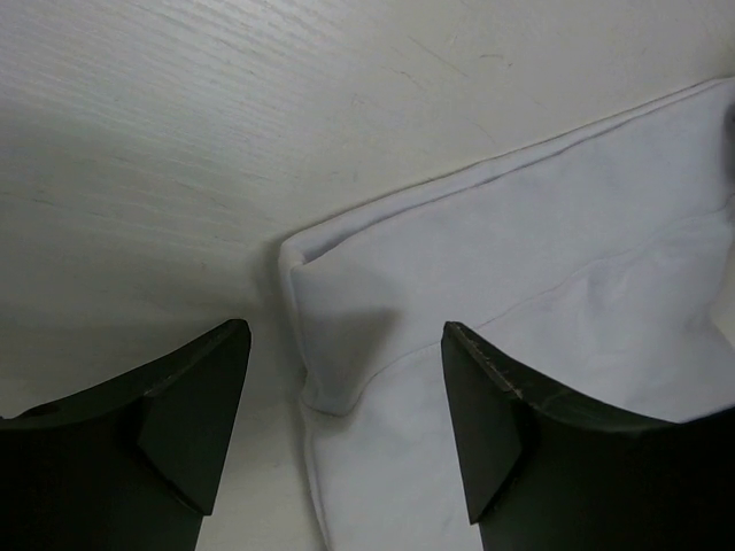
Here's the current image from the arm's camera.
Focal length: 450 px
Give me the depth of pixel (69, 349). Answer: About 125 millimeters
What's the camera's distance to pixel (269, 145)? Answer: About 131 millimeters
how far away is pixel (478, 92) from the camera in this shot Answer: About 161 millimeters
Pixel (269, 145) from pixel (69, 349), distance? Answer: About 80 millimeters
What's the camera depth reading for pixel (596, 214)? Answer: About 223 millimeters
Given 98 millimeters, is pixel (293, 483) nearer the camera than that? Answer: No
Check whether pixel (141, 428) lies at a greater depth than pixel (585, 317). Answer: No
